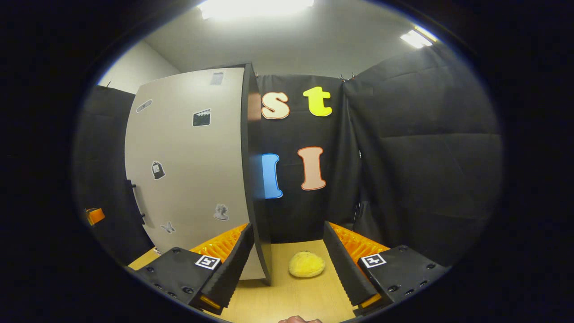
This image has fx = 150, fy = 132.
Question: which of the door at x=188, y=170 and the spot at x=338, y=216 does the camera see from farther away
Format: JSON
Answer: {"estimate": "spot at x=338, y=216"}

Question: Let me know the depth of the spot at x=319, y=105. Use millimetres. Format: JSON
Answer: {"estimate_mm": 970}

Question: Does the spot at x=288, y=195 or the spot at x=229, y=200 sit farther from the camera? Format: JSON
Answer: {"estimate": "spot at x=288, y=195"}

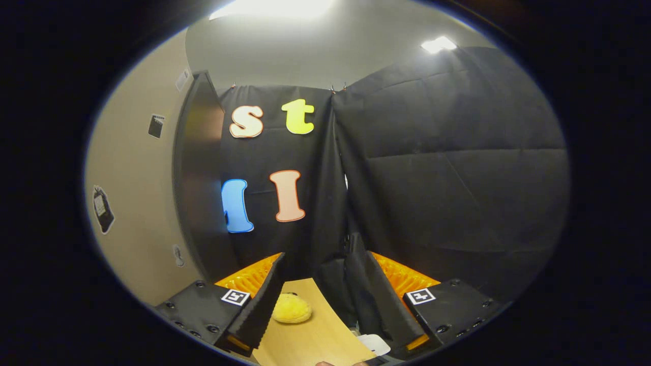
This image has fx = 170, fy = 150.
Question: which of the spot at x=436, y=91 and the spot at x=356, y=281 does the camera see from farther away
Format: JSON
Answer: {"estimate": "spot at x=356, y=281"}

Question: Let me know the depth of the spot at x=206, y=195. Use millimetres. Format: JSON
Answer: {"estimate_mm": 359}

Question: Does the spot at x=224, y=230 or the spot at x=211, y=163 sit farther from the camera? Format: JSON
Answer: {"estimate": "spot at x=224, y=230"}

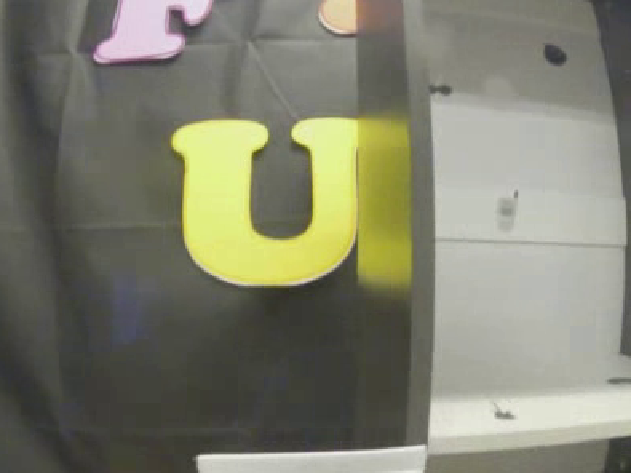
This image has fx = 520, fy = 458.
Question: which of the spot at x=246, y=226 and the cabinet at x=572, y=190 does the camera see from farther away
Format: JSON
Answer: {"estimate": "spot at x=246, y=226"}

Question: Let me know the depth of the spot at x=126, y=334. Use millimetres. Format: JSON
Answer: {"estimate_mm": 801}

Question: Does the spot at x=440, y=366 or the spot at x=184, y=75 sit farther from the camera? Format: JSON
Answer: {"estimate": "spot at x=184, y=75"}

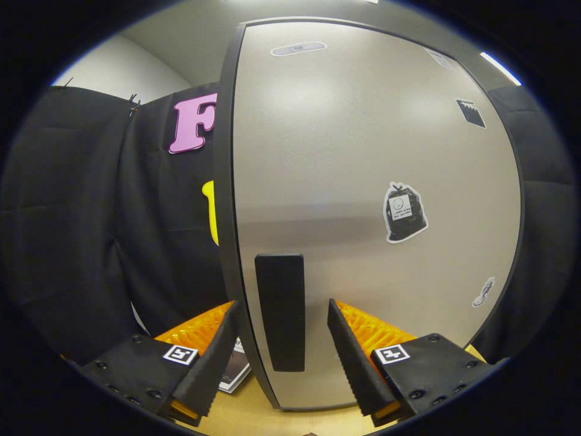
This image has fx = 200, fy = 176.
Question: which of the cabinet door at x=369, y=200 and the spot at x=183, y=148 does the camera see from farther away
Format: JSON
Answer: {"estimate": "spot at x=183, y=148"}

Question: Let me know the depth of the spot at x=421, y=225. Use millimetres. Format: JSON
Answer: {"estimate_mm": 136}

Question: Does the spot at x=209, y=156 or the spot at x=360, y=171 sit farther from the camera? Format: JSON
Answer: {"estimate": "spot at x=209, y=156"}

